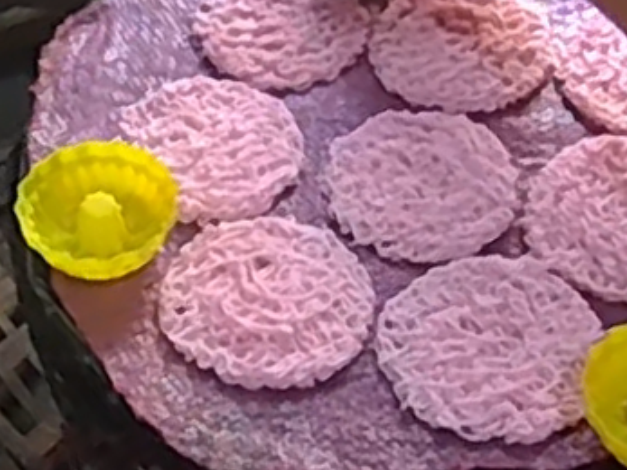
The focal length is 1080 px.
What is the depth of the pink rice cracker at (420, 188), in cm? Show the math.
Edge pixels: (323, 185), (519, 185)
Actual span ≈ 8.2 cm
Span in pixels = 519 − 323 = 196 px
Depth = focal length × actual span ÷ span in pixels = 1080 × 8.2 ÷ 196 = 45.2 cm
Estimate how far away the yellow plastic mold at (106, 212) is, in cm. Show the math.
Edge pixels: (14, 207), (179, 207)
Actual span ≈ 6.6 cm
Span in pixels = 179 − 14 = 165 px
Depth = focal length × actual span ÷ span in pixels = 1080 × 6.6 ÷ 165 = 43.2 cm
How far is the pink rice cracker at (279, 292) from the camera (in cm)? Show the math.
Edge pixels: (156, 303), (376, 303)
Actual span ≈ 8.5 cm
Span in pixels = 376 − 156 = 220 px
Depth = focal length × actual span ÷ span in pixels = 1080 × 8.5 ÷ 220 = 41.7 cm
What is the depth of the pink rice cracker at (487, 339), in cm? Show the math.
Edge pixels: (374, 334), (602, 334)
Actual span ≈ 8.5 cm
Span in pixels = 602 − 374 = 228 px
Depth = focal length × actual span ÷ span in pixels = 1080 × 8.5 ÷ 228 = 40.3 cm
